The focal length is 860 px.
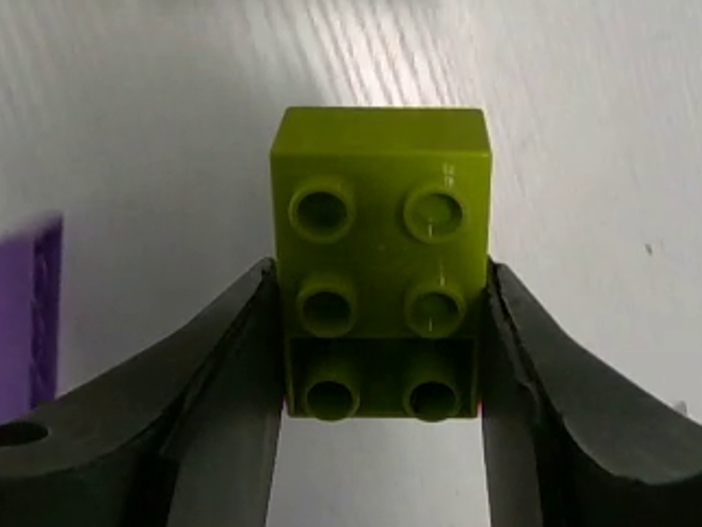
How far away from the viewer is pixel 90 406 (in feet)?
0.289

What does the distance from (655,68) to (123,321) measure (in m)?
0.172

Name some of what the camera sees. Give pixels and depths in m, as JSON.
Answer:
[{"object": "glossy lime brick", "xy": [380, 251], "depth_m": 0.127}]

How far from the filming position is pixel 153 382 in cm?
9.5

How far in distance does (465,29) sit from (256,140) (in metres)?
0.067

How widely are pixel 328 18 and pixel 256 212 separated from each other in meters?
0.058

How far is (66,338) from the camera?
24.8 cm

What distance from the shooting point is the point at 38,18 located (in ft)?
0.748

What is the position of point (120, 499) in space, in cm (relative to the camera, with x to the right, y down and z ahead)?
(-1.7, 1.8, 6.7)

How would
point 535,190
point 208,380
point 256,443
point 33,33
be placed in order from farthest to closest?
point 535,190, point 33,33, point 256,443, point 208,380

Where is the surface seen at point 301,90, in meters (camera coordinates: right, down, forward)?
(-0.014, -0.049, 0.238)

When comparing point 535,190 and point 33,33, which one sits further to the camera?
point 535,190

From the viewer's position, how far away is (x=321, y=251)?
12.8 cm

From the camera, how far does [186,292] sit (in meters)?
0.248

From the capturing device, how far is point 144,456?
0.074 m

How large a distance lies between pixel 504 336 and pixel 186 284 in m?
0.153

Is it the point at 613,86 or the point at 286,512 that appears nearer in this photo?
the point at 613,86

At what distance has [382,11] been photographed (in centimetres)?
23.6
